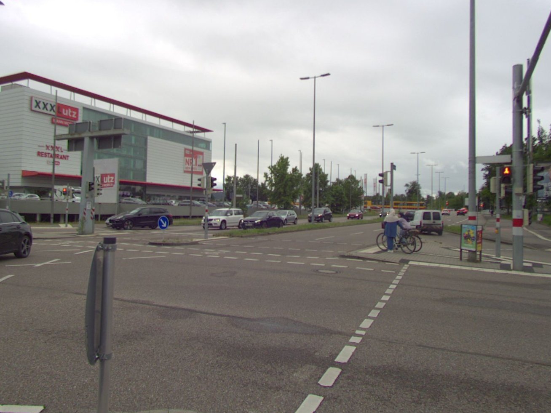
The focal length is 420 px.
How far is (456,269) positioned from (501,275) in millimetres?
1313

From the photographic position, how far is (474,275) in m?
12.1

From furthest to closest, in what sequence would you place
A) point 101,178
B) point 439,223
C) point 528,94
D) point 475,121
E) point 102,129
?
point 101,178 → point 439,223 → point 102,129 → point 475,121 → point 528,94

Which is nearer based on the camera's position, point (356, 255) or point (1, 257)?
point (1, 257)

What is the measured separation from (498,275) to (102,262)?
11138mm

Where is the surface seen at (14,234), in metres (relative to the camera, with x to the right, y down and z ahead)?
(-7.36, 0.78, 11.28)

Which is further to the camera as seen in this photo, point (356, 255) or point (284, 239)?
point (284, 239)

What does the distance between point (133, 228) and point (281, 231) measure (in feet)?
35.3

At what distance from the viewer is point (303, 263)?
1312 centimetres

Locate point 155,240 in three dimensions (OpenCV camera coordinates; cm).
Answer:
(-620, 171, 2131)

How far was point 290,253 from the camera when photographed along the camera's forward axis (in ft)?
53.7

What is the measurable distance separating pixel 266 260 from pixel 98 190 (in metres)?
15.0

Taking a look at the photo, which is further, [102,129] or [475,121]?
[102,129]

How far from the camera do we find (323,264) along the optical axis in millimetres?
12981

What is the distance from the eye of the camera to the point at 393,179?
698 inches

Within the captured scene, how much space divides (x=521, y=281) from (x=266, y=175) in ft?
201

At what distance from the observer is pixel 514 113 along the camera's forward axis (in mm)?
13786

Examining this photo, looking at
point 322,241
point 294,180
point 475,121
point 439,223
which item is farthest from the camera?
point 294,180

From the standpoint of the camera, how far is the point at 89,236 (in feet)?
77.3

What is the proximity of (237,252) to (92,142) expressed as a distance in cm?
1348

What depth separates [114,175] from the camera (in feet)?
128

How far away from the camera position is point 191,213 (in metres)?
56.2

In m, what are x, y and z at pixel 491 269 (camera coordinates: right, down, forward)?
(6.53, 1.86, 13.59)
